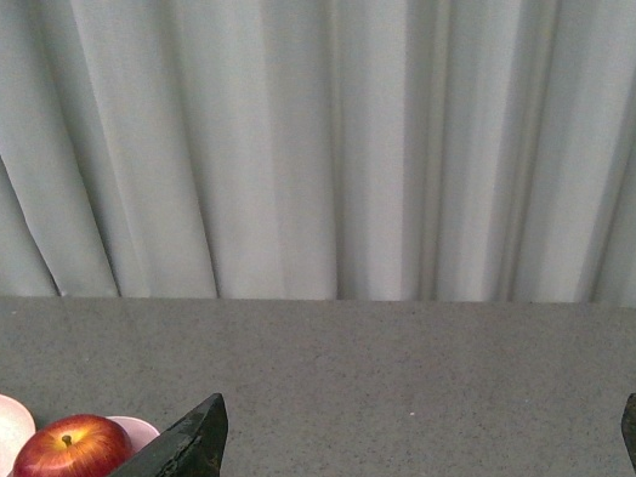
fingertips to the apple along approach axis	18 cm
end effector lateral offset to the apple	left: 23 cm
